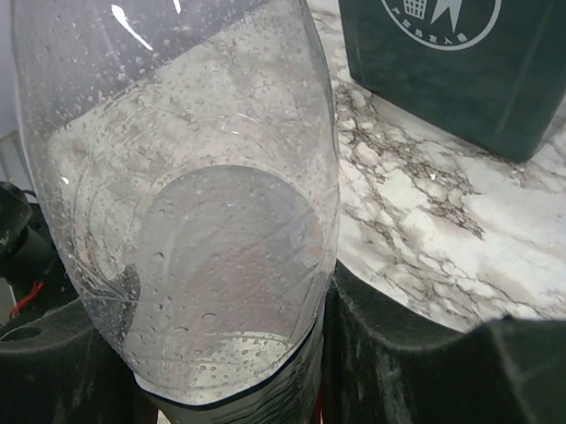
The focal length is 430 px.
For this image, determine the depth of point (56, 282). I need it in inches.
19.7
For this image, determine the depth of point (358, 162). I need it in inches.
20.9
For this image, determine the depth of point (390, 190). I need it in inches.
19.7
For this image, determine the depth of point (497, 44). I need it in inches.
14.9
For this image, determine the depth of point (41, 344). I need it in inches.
2.6
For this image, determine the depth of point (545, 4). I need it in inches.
12.8
